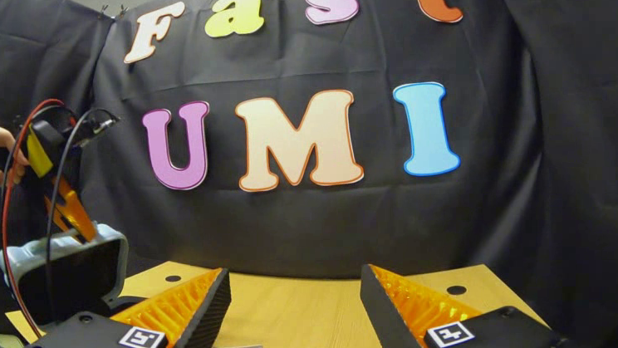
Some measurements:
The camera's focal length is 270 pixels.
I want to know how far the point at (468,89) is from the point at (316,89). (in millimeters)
approx. 481mm
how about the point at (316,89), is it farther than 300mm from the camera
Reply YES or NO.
YES
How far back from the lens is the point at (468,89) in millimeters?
approx. 677mm
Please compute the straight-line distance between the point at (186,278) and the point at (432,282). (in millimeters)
approx. 763mm
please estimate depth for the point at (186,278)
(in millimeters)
approx. 749mm
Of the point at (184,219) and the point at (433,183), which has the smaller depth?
the point at (433,183)
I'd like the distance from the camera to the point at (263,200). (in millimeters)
approx. 782mm
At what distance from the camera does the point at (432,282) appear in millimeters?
approx. 659mm
